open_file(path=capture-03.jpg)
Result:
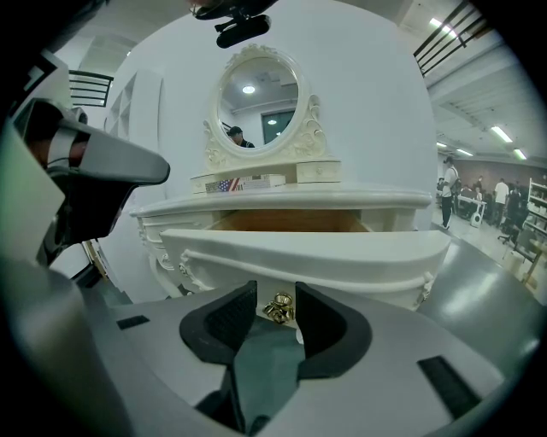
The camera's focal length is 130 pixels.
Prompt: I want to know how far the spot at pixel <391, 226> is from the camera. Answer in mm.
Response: 213 millimetres

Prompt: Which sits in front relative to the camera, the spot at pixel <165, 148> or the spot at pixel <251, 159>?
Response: The spot at pixel <251, 159>

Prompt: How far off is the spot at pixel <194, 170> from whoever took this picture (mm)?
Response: 717 millimetres

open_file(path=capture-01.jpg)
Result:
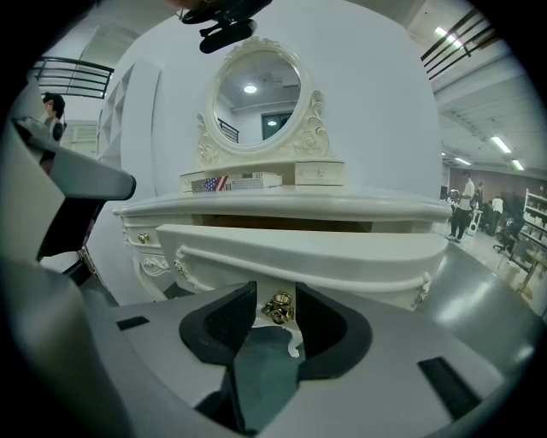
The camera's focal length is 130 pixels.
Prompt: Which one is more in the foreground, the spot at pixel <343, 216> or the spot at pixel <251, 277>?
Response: The spot at pixel <251, 277>

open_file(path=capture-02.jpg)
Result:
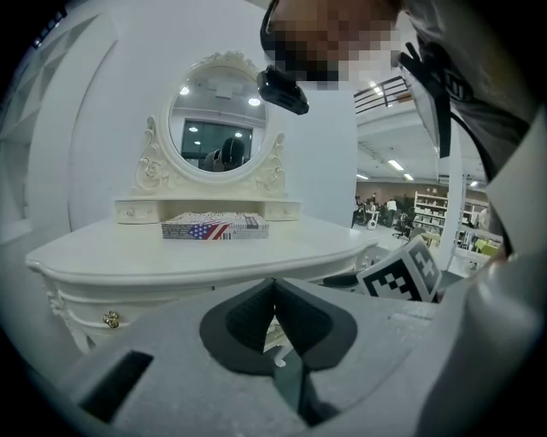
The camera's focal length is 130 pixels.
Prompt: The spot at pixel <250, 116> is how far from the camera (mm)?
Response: 541 millimetres

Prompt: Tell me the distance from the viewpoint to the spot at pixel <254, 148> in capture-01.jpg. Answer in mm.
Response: 525 millimetres

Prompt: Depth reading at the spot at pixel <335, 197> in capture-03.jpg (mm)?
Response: 181 millimetres

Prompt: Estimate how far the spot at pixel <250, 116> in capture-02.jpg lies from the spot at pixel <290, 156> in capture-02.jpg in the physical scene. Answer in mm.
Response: 293 millimetres

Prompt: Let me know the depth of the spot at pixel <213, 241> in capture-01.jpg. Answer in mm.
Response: 120 millimetres

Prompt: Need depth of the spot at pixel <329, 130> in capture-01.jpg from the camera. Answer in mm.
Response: 456 millimetres

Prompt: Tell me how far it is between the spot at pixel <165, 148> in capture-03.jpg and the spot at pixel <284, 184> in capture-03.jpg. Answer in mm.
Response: 983 millimetres

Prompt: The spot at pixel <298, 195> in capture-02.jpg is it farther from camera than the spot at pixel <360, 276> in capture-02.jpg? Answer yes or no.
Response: Yes

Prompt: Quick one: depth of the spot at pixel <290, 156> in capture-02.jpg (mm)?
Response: 637 millimetres

